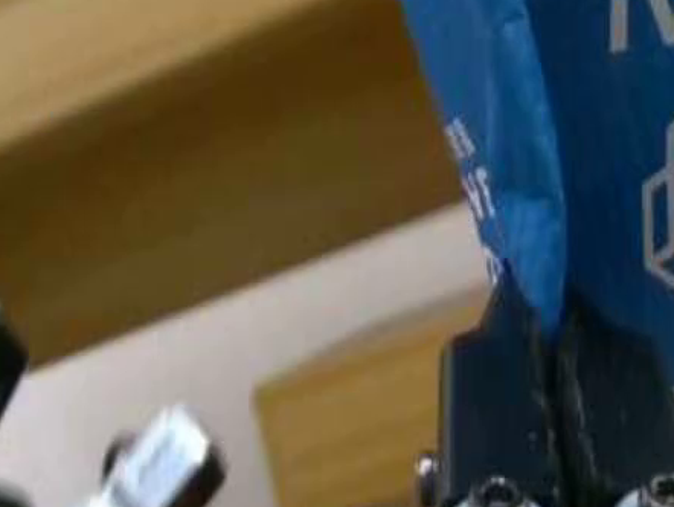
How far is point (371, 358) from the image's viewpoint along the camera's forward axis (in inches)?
23.47

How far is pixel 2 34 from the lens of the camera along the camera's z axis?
0.669 meters

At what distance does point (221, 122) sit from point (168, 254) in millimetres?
147

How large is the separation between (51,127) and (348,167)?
0.362 meters

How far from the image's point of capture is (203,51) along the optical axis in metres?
0.611

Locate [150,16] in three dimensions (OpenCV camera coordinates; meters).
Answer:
(-0.142, -0.139, 0.626)

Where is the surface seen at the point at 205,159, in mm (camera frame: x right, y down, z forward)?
(-159, -87, 977)

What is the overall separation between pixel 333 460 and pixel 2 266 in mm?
649

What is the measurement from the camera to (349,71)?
35.81 inches

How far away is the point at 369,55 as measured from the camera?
89.9 centimetres

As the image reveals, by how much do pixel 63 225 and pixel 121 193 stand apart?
91 millimetres

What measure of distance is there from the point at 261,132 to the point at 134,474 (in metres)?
0.602

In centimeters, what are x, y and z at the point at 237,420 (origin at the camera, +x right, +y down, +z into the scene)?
(-16.4, 21.4, 129.5)

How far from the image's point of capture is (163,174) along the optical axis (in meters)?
0.996

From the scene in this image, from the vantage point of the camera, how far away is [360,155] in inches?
36.05

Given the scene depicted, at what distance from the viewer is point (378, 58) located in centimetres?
89.8

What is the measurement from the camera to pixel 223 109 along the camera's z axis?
96.8cm
